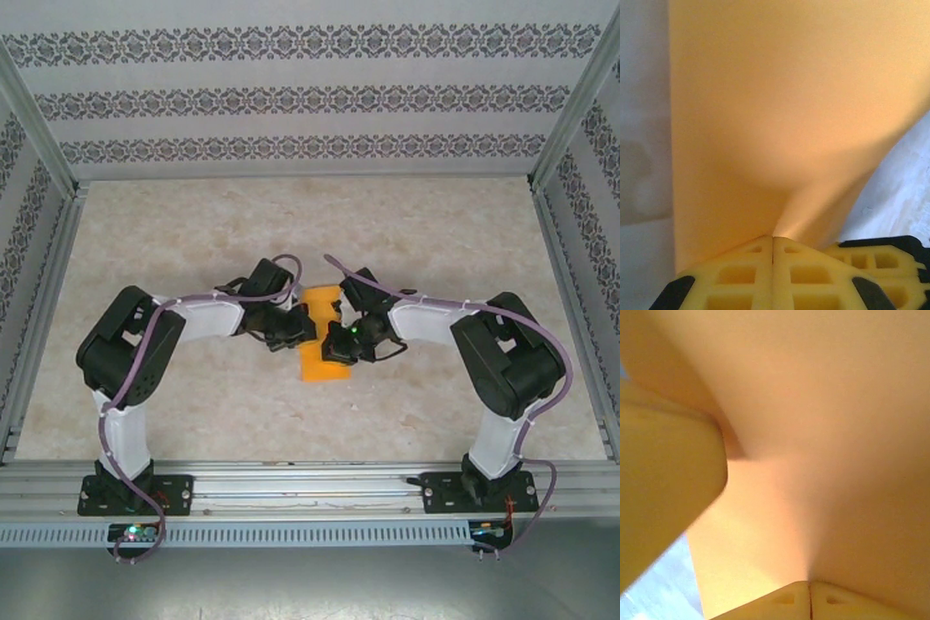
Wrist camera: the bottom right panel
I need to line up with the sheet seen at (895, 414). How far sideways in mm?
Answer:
15 right
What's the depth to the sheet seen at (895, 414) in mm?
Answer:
62
